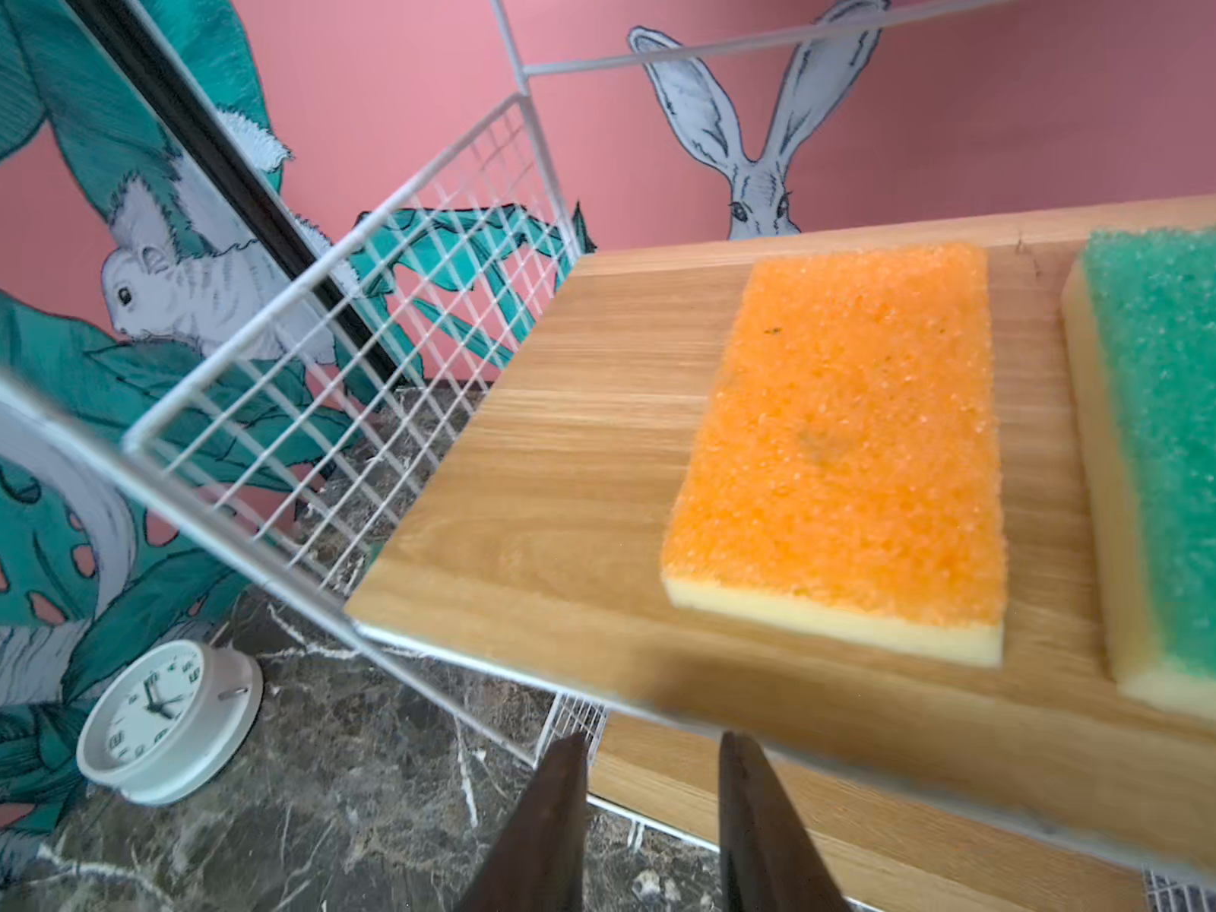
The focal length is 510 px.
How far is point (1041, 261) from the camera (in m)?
0.17
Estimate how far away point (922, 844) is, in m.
0.27
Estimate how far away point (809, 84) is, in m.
0.35
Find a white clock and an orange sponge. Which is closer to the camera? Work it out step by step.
White clock: at (170, 720), depth: about 40.8 cm
Orange sponge: at (839, 520), depth: about 10.7 cm
Compare the depths: 10.7 < 40.8
Answer: orange sponge
